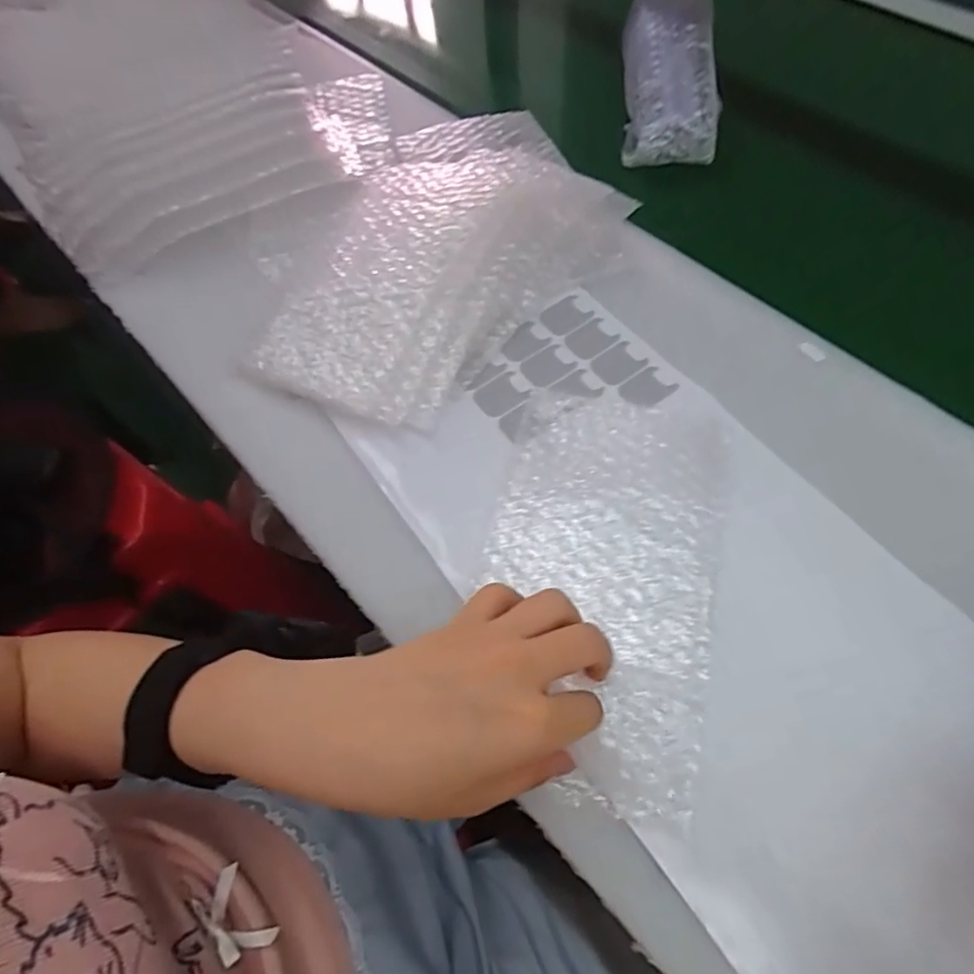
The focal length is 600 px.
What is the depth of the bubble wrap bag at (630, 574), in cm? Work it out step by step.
Endpoints: (615, 397), (580, 796)
Real size ≈ 21.0 cm
Size in the image = √((615 − 580)² + (796 − 397)²) = 401 px
Depth = focal length × real size ÷ size in the image = 600 × 21.0 ÷ 401 = 31.4 cm
